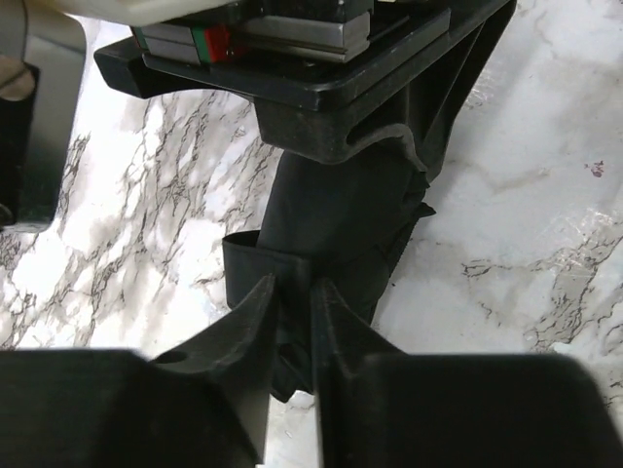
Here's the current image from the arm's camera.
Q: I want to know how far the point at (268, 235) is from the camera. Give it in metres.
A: 0.160
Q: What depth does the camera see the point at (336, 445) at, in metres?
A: 0.062
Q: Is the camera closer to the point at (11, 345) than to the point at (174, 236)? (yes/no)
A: no
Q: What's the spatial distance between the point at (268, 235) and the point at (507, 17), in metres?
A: 0.115
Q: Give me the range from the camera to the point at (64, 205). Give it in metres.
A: 0.268
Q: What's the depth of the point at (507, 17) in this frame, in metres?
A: 0.124
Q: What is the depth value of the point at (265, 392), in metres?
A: 0.092
